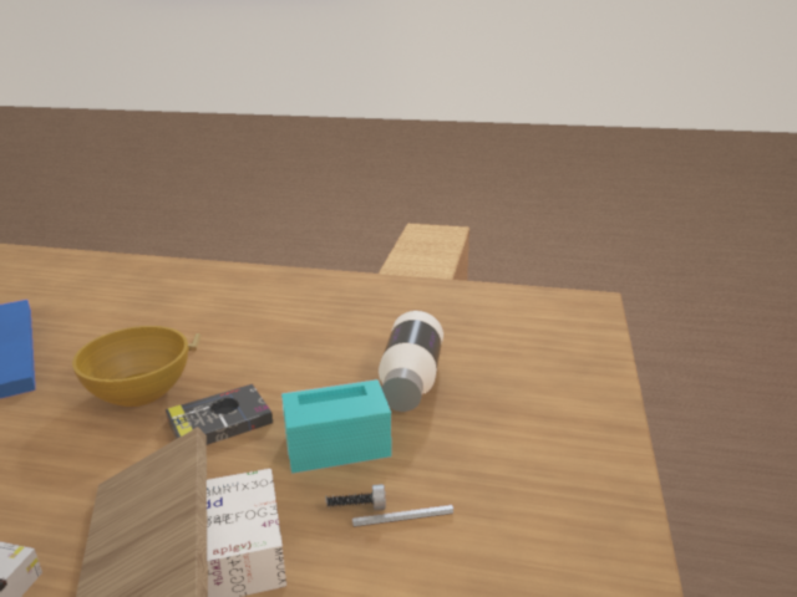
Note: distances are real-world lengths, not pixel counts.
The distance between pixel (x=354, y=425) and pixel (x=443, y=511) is 8.0 cm.
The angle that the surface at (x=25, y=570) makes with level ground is 89°.
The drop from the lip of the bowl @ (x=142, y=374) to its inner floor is 3.3 cm.
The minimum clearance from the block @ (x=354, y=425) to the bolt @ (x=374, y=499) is 3.6 cm.
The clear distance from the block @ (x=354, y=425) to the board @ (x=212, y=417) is 2.0 cm.
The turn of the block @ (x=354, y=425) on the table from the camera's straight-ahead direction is 76°.
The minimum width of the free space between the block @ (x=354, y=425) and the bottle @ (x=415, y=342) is 0.6 cm.
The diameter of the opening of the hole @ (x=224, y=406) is 2.2 cm.
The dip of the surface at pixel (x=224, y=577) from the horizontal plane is 90°.
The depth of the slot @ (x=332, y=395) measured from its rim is 0.5 cm.
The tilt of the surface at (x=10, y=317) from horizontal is 0°.
